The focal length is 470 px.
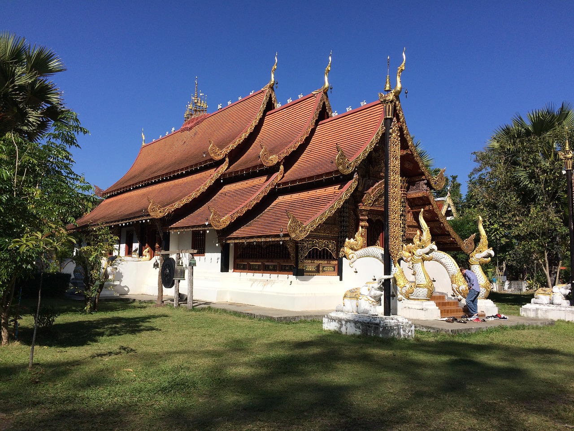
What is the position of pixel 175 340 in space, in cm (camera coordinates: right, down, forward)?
(-194, 216, 823)

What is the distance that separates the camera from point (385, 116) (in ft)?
30.0

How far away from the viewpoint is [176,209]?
15562 millimetres

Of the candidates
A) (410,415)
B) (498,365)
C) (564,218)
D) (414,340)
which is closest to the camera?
(410,415)

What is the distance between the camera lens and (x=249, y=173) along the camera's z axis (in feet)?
50.5

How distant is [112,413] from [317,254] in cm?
891

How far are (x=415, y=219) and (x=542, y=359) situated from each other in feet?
27.7

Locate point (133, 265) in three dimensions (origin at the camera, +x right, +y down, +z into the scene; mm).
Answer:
(-5727, 1870, 17703)

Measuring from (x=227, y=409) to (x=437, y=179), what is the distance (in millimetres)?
11546

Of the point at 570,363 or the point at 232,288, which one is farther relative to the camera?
the point at 232,288

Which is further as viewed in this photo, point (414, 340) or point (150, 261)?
point (150, 261)

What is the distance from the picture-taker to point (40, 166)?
279 inches

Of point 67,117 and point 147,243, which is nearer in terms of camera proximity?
point 67,117

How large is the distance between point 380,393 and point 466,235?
22095mm

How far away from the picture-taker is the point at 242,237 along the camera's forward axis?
12617mm

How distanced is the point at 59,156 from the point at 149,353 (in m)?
3.30

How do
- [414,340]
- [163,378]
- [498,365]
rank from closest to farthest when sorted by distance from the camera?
[163,378] < [498,365] < [414,340]

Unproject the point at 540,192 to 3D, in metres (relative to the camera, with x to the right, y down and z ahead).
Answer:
(8.50, -0.77, 15.86)

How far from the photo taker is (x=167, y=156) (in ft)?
70.5

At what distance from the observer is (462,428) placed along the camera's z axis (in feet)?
13.7

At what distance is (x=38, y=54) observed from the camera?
480 inches

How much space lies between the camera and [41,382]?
5340mm

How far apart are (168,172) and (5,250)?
12.3 meters
